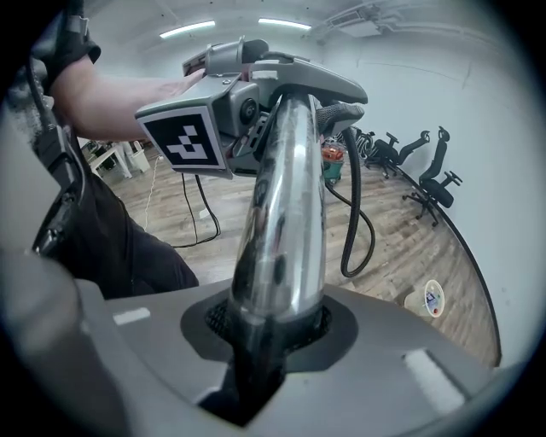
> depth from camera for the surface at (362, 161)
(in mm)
2128 mm
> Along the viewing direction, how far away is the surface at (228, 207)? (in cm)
129.8 cm
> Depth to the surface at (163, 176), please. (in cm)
176.8 cm
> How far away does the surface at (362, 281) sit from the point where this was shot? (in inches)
31.8 in
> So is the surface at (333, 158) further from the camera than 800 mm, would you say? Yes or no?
yes
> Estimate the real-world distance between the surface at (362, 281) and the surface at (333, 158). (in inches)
49.2 in
